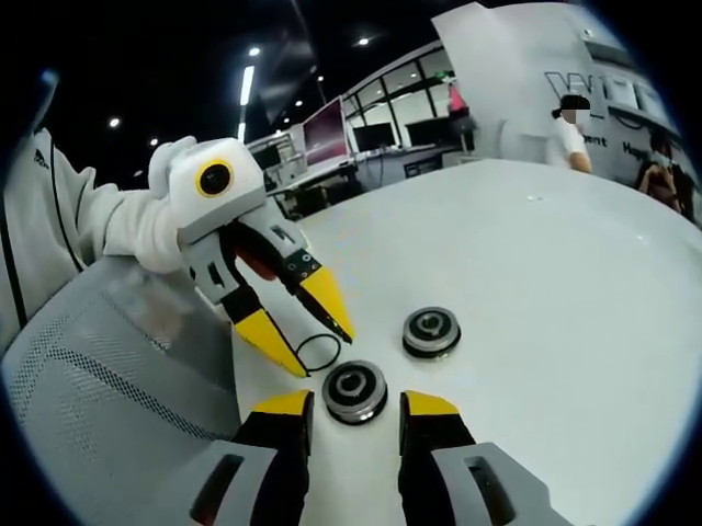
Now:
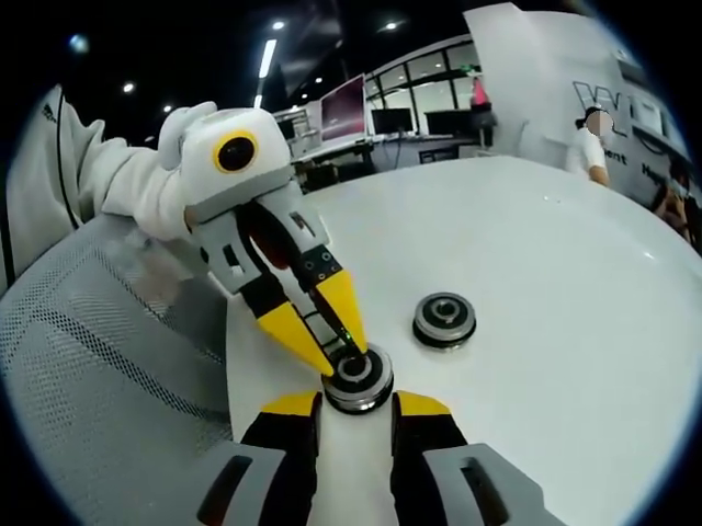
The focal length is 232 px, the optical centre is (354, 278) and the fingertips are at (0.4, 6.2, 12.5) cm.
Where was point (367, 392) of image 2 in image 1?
[364, 403]
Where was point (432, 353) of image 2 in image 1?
[422, 363]
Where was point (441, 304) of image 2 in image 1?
[426, 318]
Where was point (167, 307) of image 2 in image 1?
[171, 339]
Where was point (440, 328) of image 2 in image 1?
[426, 340]
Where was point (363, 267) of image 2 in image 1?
[354, 289]
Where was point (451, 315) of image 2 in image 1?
[436, 327]
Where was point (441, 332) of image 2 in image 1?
[427, 344]
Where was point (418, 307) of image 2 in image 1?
[406, 323]
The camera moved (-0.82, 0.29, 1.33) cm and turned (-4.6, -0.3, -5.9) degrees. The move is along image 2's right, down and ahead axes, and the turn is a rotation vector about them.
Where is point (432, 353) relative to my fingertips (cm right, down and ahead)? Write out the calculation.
Match in image 1: (422, 363)
Lens distortion: too large to triangulate
Depth by eye ≈ 14.2 cm
Right of the camera ≈ 5.2 cm
Down from the camera ≈ 5.0 cm
Offset = (right, down, depth) − fingertips = (5.2, 5.0, 14.2) − (0.4, 6.2, 12.5) = (4.8, -1.2, 1.7) cm
Between the fingers? no
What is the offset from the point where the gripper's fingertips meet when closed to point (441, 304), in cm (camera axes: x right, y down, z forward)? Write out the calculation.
Match in image 1: (426, 318)
Lens distortion: small
Corrected for the turn = (426, 318) rotated by (4.6, 0.3, 5.9) degrees = (423, 306)
Parallax in x = 423 − 441 = -18 px
Pixels from centre = 423 − 354 = 69 px
Depth = (focal length × move right − pixels from centre × move ahead) / parallax = (232 × (-0.82) − 69 × 1.33) / (-18) = (-190.24 − 91.77) / (-18) = -282.01 / (-18) = 15.7 cm
Right of the camera ≈ 6.3 cm
Down from the camera ≈ 1.8 cm
Offset = (right, down, depth) − fingertips = (6.3, 1.8, 15.7) − (0.4, 6.2, 12.5) = (5.9, -4.4, 3.2) cm
Between the fingers? no
